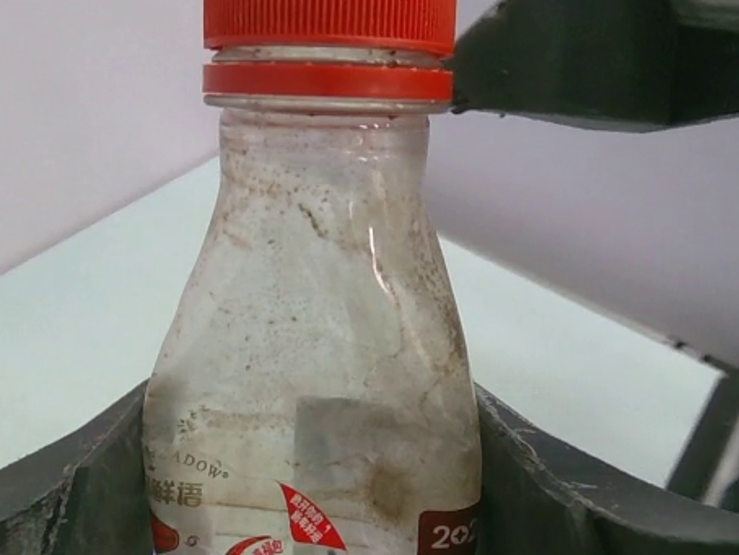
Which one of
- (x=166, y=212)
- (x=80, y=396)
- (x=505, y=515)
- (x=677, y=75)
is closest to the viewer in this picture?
(x=505, y=515)

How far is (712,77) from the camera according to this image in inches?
7.42

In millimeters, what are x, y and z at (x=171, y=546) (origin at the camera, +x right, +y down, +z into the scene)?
(-35, 48, 108)

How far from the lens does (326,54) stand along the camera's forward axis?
9.9 centimetres

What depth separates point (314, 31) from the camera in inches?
3.80

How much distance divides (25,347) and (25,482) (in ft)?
2.09

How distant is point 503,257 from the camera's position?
88.1 centimetres

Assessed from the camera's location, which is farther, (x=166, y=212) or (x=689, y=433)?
(x=166, y=212)

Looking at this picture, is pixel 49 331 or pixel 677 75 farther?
pixel 49 331

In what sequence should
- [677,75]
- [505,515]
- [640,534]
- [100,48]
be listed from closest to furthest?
[640,534] < [505,515] < [677,75] < [100,48]

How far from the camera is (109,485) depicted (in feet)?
0.31

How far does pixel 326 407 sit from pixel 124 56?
0.76 metres

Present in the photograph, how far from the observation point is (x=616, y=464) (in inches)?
23.37

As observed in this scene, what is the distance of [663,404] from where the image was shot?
65.4 cm

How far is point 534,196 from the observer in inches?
31.88

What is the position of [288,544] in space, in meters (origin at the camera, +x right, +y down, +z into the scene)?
(-0.014, 0.045, 0.105)

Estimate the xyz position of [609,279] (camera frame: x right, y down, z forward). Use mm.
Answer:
(293, 4, 804)

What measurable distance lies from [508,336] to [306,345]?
0.63 metres

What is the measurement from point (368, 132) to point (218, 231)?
0.104ft

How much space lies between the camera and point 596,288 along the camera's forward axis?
0.82 m

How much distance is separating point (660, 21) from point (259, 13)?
15.1 centimetres

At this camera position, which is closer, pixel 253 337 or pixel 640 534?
pixel 640 534

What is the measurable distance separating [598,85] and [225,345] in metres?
0.15
